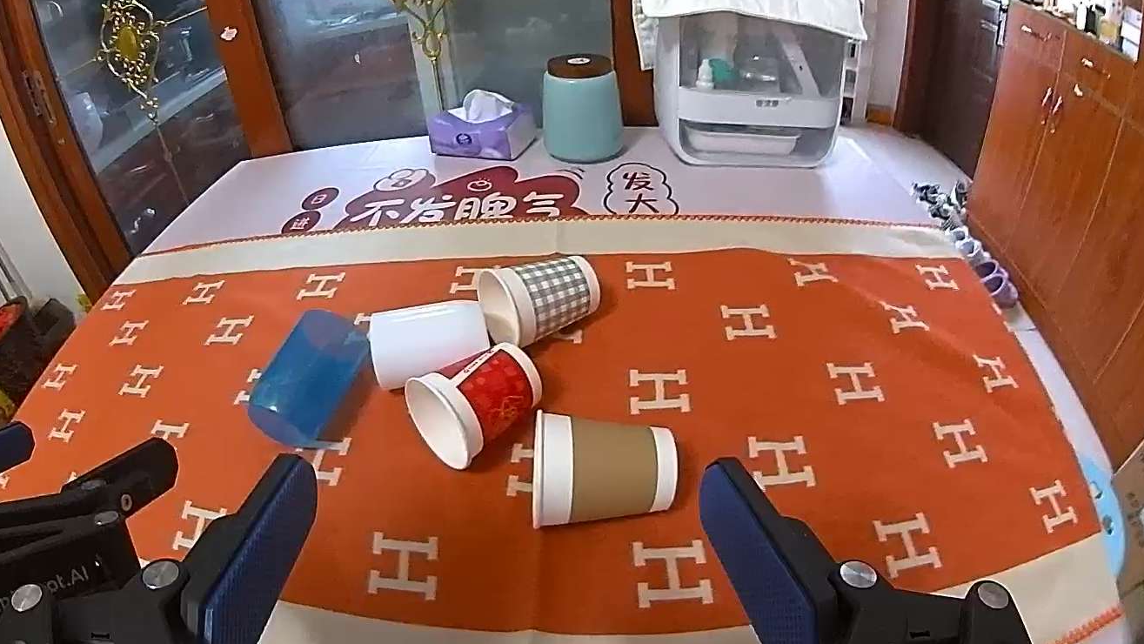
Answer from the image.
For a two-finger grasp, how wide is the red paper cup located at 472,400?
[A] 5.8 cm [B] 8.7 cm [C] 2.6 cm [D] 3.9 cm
A
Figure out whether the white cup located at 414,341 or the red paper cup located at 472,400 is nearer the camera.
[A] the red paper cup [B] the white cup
A
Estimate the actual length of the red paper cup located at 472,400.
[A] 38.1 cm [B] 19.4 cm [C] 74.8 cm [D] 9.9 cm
D
